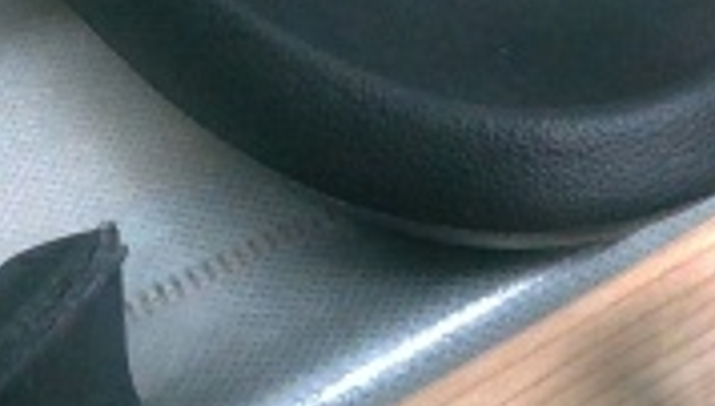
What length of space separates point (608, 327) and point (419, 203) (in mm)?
38

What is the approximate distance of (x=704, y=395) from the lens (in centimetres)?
10.9

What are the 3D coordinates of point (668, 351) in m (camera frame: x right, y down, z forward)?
(0.040, 0.019, 0.112)

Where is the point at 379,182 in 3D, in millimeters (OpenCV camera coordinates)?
(2, -2, 92)

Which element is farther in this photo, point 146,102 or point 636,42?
point 146,102

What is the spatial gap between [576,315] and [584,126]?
0.034 metres

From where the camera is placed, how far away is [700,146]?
0.092m

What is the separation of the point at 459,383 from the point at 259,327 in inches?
1.04

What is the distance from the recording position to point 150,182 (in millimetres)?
124

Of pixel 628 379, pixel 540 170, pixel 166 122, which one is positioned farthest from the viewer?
pixel 166 122

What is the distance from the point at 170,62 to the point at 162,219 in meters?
0.027

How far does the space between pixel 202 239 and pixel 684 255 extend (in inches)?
2.61

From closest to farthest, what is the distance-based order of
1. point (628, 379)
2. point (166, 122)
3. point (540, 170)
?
point (540, 170) < point (628, 379) < point (166, 122)

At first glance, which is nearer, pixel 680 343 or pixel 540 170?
pixel 540 170

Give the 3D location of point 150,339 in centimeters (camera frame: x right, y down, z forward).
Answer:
(-2.6, 1.7, 10.9)

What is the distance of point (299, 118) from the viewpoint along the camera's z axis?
0.309 feet

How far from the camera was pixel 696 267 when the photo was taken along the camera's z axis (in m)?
0.119

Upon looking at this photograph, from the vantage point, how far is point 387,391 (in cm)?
10.5

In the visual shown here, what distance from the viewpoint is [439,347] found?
0.350ft

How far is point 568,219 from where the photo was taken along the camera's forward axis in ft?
0.298

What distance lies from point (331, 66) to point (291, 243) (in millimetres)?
32

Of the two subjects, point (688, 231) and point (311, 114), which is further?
point (688, 231)

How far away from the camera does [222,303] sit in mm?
113
